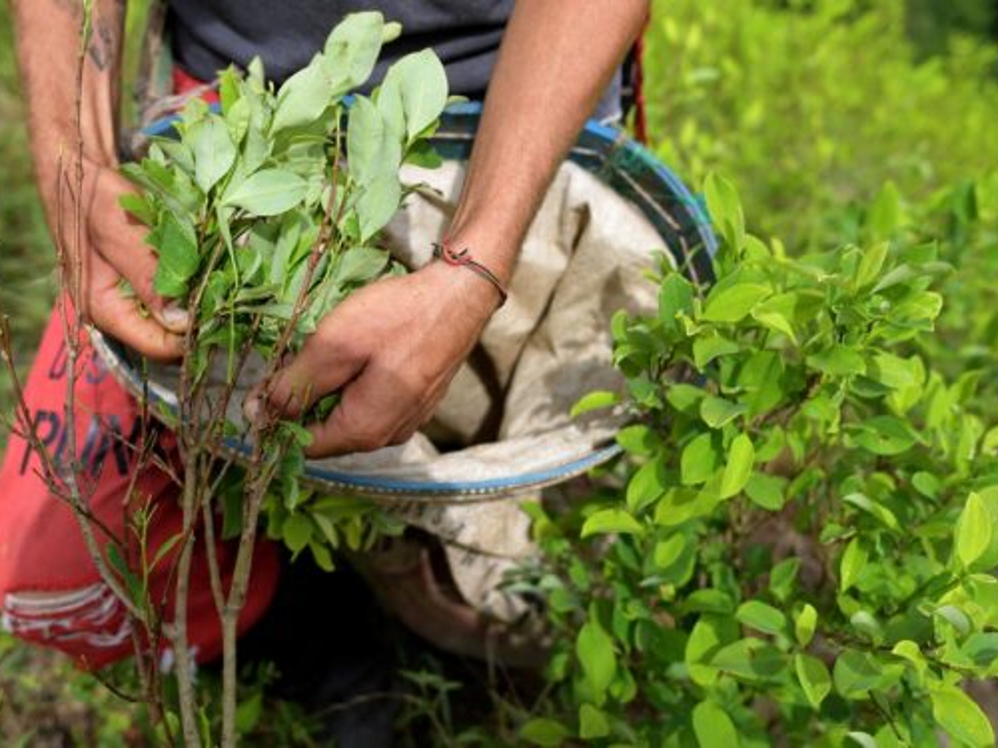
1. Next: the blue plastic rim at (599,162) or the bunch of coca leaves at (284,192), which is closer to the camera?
The bunch of coca leaves is closer to the camera.
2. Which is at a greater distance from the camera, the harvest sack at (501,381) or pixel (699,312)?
Looks like the harvest sack at (501,381).
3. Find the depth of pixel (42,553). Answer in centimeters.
66.3 centimeters.
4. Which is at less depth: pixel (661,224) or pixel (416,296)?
Pixel (416,296).
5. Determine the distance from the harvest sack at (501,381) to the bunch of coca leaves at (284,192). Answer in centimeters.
Just about 27.9 centimeters.
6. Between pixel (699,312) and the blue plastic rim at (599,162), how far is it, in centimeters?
About 18.7 centimeters.
